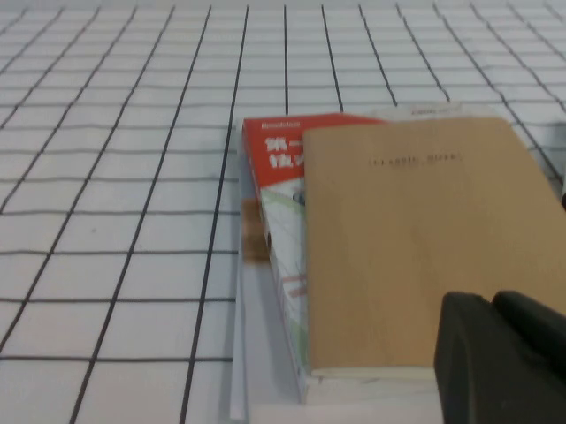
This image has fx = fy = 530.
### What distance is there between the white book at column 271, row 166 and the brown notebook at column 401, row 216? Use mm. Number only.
99

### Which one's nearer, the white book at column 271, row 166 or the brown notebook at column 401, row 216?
brown notebook

